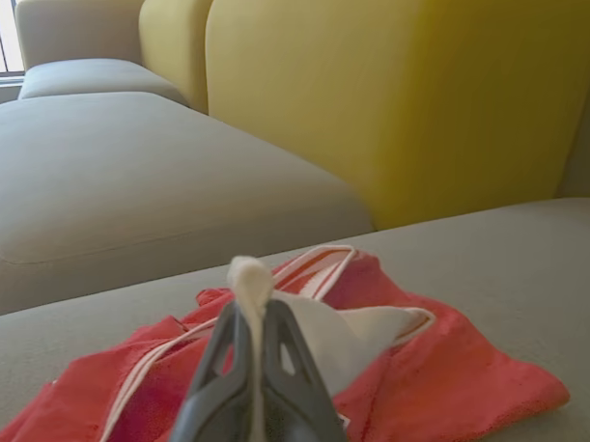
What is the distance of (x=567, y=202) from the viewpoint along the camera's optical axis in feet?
2.233

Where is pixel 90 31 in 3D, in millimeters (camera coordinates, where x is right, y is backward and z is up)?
(-1103, -2555, 1023)

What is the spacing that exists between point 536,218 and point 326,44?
1.668 ft

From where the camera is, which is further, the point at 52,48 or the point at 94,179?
the point at 52,48

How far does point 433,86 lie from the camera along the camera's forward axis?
2.341 feet

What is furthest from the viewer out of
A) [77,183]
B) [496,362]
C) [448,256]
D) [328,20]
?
[328,20]

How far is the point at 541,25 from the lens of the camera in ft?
2.352

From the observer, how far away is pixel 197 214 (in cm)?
63.6

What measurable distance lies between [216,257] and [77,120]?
0.677 metres

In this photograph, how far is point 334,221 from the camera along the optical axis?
754 millimetres

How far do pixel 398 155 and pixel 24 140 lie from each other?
729mm

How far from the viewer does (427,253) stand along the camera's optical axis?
46.7 centimetres

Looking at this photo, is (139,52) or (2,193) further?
(139,52)

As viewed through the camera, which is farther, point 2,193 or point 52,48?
point 52,48

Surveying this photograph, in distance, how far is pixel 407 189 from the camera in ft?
2.525

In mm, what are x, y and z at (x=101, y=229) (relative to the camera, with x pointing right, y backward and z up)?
(-242, -576, -10)

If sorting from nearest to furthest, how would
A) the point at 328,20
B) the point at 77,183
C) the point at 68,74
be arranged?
1. the point at 77,183
2. the point at 328,20
3. the point at 68,74

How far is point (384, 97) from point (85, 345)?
23.91 inches

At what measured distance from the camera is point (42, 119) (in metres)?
1.109

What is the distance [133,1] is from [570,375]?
110.74 inches

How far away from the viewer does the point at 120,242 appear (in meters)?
0.573

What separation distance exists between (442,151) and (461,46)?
0.476ft

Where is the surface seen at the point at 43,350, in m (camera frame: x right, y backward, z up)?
(-0.175, -0.307, -0.090)
